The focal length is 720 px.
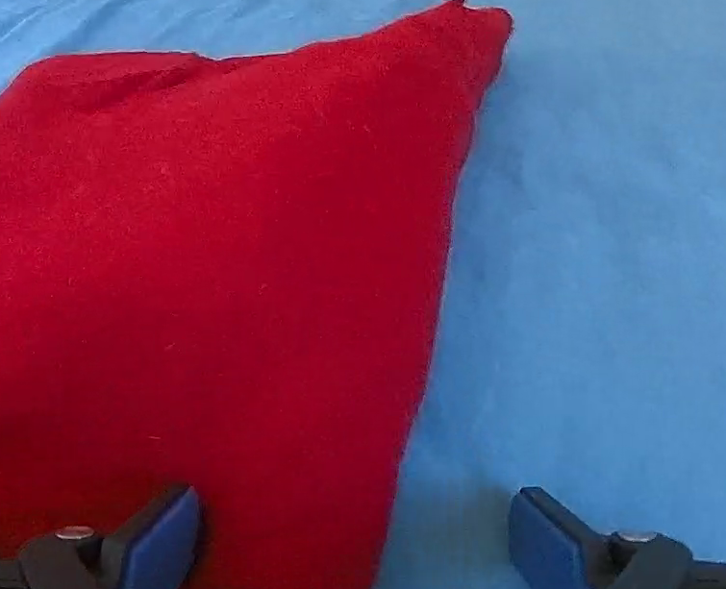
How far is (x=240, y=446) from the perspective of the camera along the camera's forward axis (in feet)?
0.45

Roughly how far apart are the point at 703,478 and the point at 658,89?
0.24m

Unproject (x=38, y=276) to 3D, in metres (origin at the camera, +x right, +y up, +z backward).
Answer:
(-0.084, 0.006, -0.173)

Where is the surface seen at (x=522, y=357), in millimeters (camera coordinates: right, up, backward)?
(41, -16, -182)

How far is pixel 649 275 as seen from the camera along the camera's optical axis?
20.6 centimetres

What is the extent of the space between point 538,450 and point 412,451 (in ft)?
0.10

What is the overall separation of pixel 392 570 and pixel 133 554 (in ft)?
0.20

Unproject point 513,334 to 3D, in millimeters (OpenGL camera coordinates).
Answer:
(40, -10, -190)

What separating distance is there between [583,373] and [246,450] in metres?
0.09

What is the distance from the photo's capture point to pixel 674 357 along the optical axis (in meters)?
0.18

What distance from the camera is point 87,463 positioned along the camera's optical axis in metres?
0.14

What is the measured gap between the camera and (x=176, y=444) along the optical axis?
14.0 centimetres

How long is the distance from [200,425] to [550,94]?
0.25 metres

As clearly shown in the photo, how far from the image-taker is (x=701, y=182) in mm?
249

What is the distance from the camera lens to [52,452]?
14.5cm

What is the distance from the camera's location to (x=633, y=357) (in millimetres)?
178

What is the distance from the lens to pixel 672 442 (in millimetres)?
153

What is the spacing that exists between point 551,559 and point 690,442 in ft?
0.21
